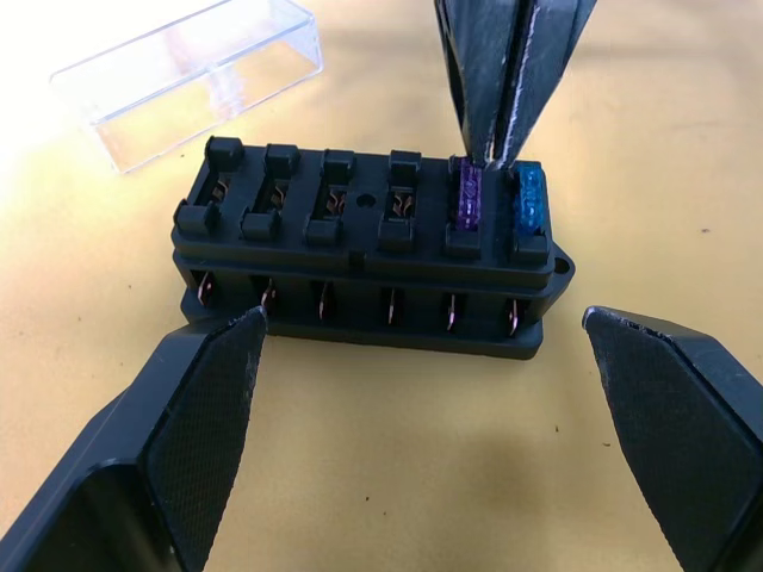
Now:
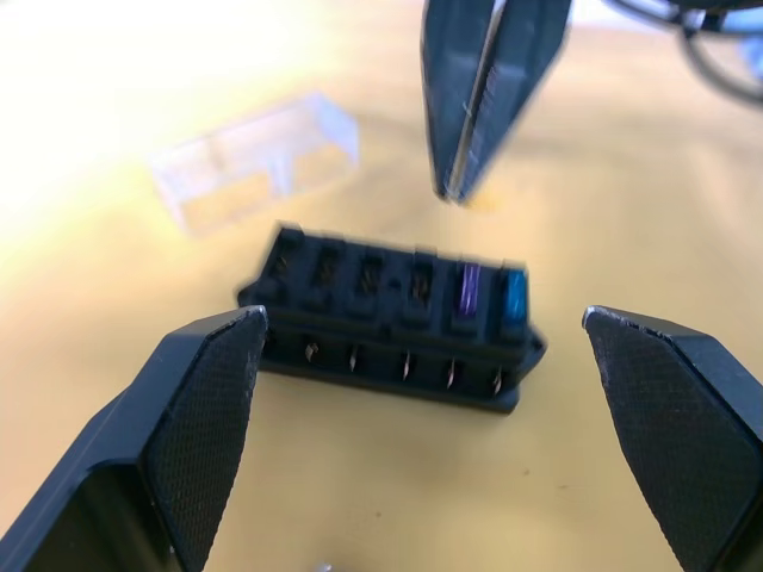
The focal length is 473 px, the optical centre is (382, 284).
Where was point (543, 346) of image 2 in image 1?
[569, 268]
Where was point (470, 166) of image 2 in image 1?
moved
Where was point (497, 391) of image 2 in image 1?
[514, 328]
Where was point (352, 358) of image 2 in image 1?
[320, 302]
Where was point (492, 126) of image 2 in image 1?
moved
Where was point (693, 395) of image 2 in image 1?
on the gripper
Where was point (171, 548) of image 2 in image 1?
on the gripper
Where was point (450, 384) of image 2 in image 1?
[450, 325]
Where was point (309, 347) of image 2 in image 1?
[265, 293]
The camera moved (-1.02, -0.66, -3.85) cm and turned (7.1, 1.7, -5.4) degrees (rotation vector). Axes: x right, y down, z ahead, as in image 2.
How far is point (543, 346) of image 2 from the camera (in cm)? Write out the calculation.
In image 1: (569, 268)
Lens distortion: small
Without the rotation = (569, 268) rotated by (-7.1, -1.7, 5.4) degrees = (552, 343)
Parallax in x = 552 - 543 = 9 px, too small to triangulate
Depth: about 15.8 cm
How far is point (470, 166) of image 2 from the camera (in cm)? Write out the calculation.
In image 1: it moved, so can't triangulate
Depth: about 11.3 cm
